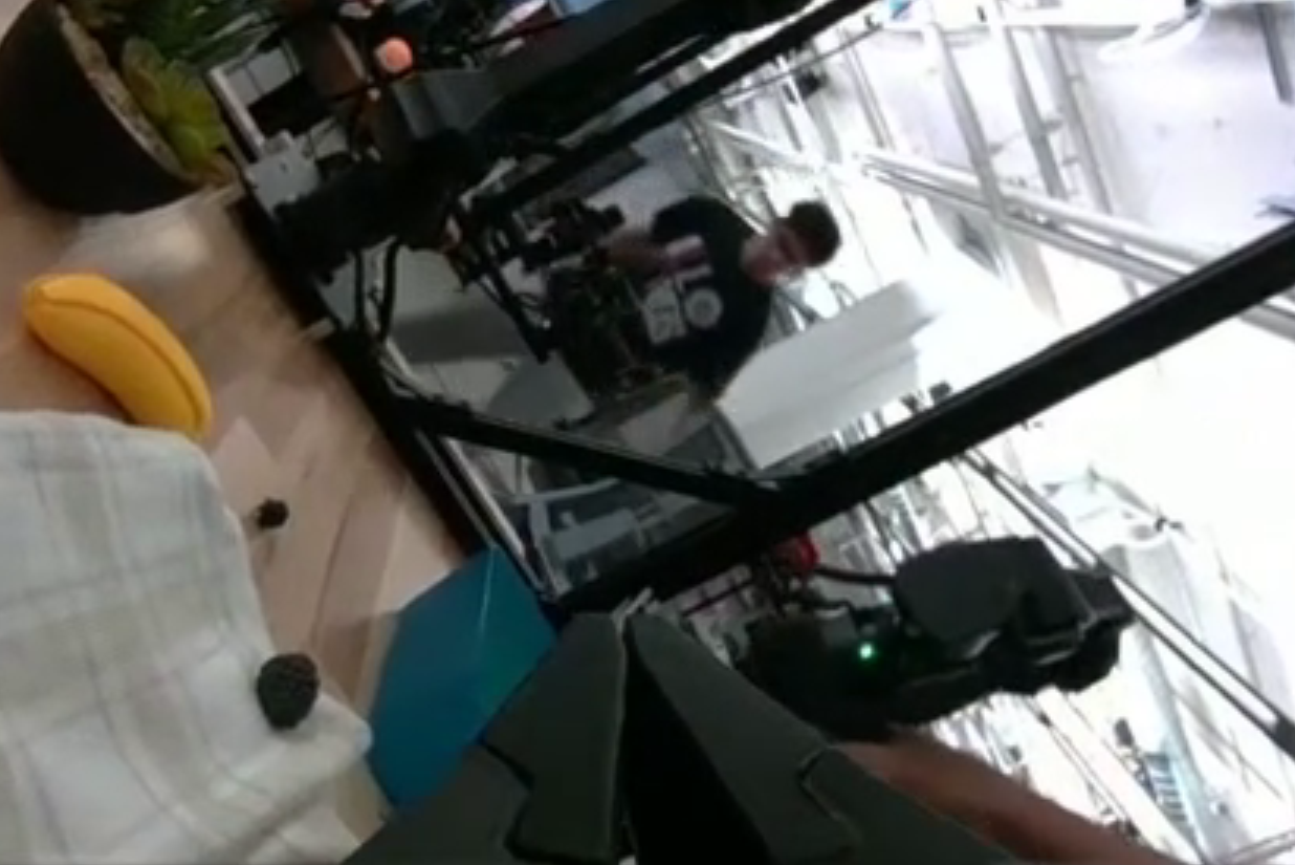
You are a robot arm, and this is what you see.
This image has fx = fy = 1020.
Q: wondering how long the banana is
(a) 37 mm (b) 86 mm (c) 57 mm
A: b
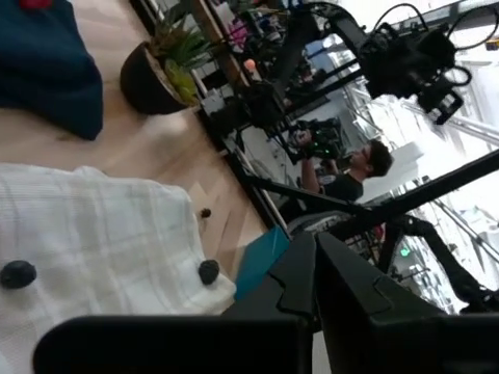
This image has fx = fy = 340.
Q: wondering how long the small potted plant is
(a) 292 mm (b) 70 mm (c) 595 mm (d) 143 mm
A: d
